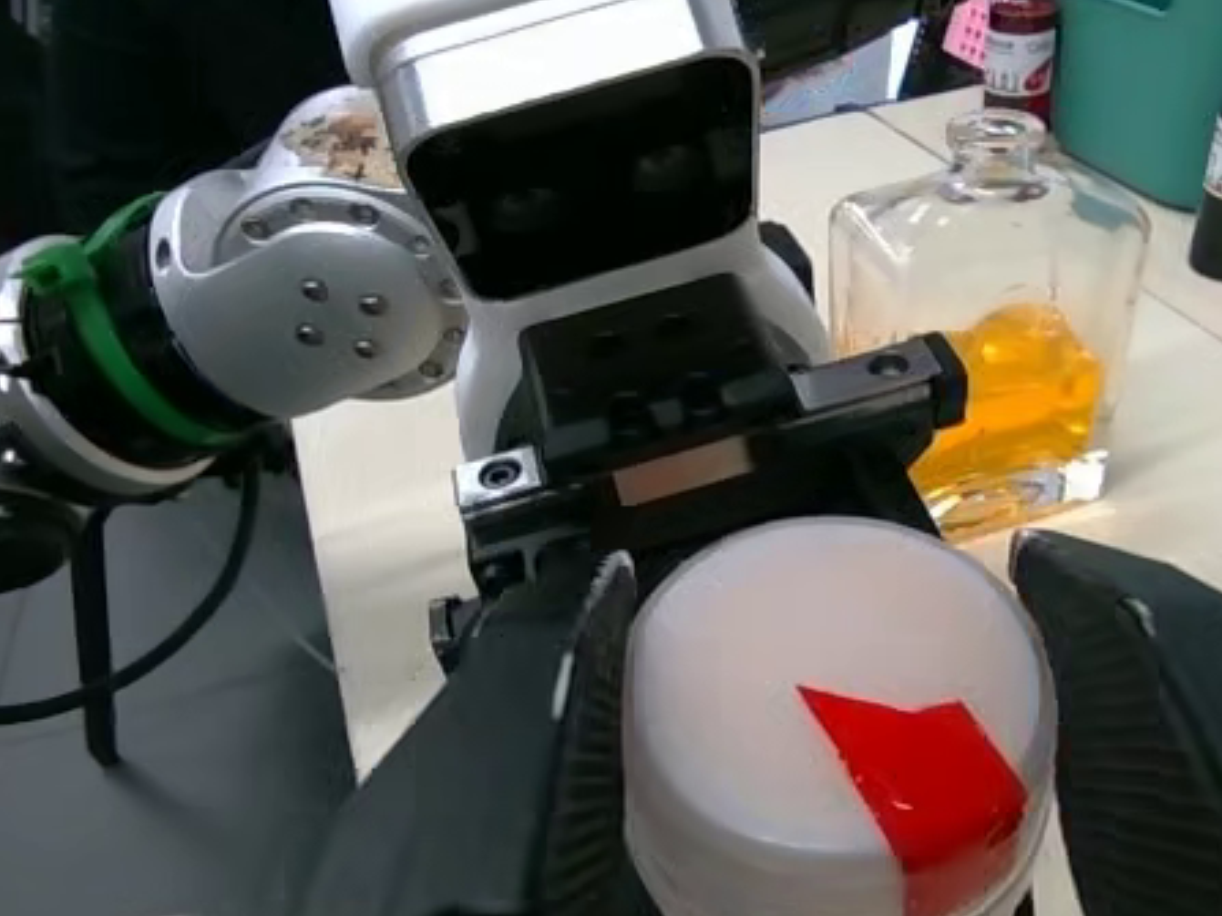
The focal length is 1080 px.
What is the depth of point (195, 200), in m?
0.22
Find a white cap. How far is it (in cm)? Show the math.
Location: (835, 723)
Edge pixels: (627, 753), (1053, 753)
Apparent size = 1053 - 627 = 426 px
Actual size ≈ 3.3 cm
Distance = focal length · actual size / apparent size = 1080 · 3.3 / 426 = 8.4 cm
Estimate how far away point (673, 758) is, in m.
0.09
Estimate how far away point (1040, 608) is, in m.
0.10
